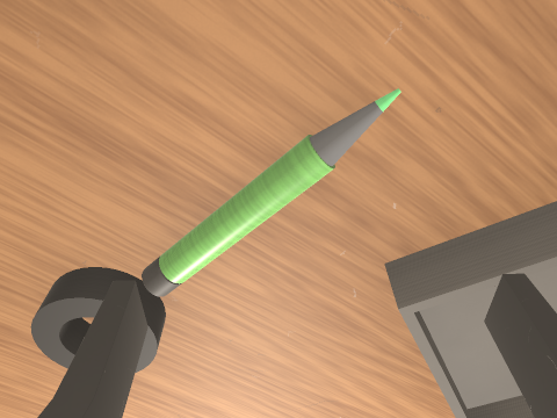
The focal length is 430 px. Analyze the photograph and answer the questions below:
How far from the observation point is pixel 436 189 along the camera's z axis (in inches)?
6.82

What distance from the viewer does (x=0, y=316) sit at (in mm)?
215

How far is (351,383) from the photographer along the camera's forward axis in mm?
249

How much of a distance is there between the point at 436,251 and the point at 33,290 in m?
0.19

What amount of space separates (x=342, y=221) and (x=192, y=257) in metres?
0.06

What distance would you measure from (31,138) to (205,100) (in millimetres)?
68

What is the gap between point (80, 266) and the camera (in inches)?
7.72

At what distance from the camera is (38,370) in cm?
24.1

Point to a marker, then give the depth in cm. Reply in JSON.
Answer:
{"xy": [260, 199], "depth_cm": 15.8}

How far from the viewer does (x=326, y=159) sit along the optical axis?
149mm

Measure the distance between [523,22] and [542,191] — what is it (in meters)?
0.07

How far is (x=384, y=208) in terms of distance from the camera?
0.18 meters

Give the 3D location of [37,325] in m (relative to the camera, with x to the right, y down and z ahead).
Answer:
(-0.107, 0.052, 0.191)

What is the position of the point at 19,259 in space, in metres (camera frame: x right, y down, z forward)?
(-0.117, 0.023, 0.193)

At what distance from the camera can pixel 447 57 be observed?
143mm

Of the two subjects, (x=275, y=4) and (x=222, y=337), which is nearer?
(x=275, y=4)

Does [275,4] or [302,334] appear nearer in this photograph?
[275,4]
